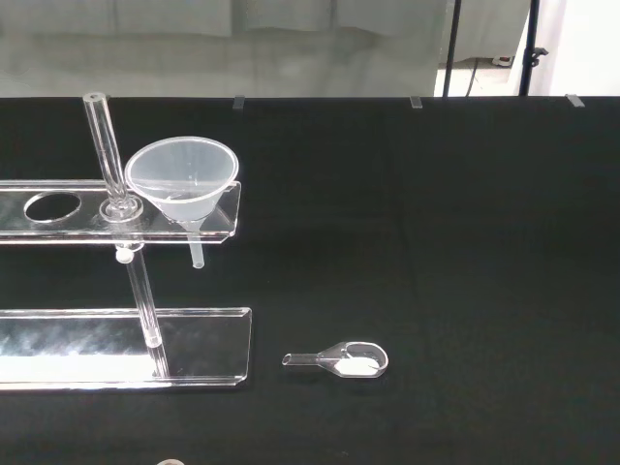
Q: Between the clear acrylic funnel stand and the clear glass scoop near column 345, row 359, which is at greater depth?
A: the clear glass scoop
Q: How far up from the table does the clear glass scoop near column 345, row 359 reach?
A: 19mm
